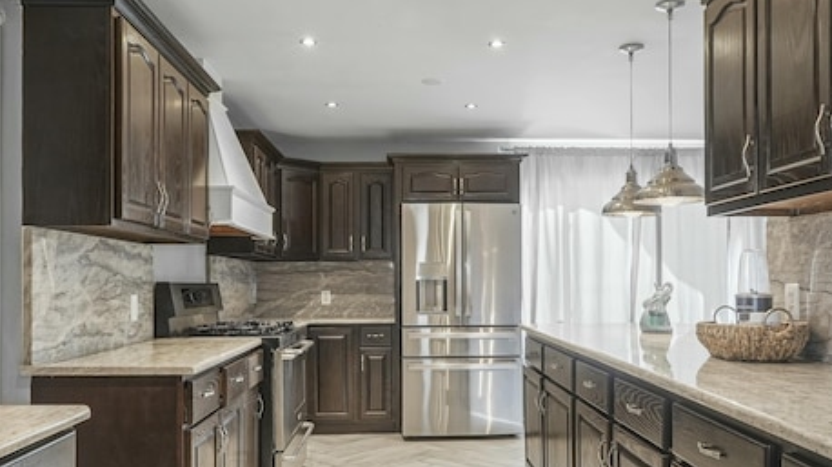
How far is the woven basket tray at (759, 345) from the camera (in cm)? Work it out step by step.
Edges: (696, 336), (809, 336)
True size ≈ 36.5 cm
Size in the image = 809 - 696 = 113 px
Focal length ≈ 670 px
Distance from the camera = focal length · true size / size in the image = 670 · 36.5 / 113 = 216.4 cm
